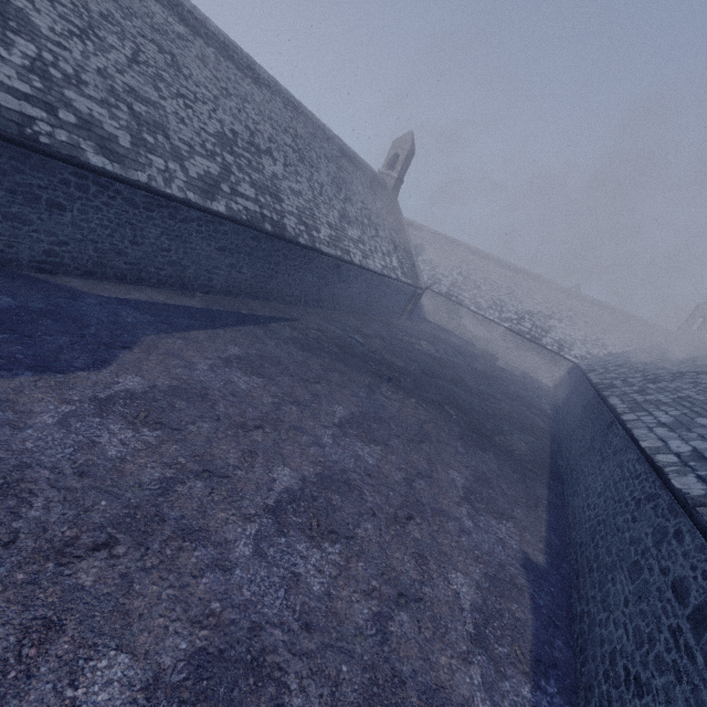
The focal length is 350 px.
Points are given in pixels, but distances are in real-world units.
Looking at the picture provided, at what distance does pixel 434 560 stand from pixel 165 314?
885 cm

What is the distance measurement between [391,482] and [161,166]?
10.4 meters

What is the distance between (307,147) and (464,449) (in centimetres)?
1670

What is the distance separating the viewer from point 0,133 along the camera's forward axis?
22.6 feet

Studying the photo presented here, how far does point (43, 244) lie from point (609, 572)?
13440mm

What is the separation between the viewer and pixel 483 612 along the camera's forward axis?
5293 mm

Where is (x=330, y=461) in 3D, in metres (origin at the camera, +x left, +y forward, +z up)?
(0.45, 7.02, -2.14)

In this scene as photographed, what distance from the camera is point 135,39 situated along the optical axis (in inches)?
424

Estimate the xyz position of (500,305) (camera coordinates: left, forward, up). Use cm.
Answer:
(-1480, 3547, 482)

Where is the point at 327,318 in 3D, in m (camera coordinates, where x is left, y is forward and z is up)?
(1.30, 17.64, 1.74)

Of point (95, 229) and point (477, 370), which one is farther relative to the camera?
point (477, 370)

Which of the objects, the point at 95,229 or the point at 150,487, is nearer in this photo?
the point at 150,487

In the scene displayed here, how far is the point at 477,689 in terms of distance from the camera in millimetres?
4207

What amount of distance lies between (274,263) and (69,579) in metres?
12.7

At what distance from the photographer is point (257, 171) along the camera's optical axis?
13.9 meters

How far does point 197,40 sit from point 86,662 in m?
18.2

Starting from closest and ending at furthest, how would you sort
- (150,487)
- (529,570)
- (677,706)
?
(677,706) < (150,487) < (529,570)

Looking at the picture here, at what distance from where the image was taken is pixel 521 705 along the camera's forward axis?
168 inches

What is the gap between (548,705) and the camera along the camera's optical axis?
4426 mm

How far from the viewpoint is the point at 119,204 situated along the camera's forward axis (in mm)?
9258

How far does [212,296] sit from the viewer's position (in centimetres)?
1290

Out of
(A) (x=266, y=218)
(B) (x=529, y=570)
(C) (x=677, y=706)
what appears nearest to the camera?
(C) (x=677, y=706)

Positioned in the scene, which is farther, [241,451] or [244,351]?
[244,351]
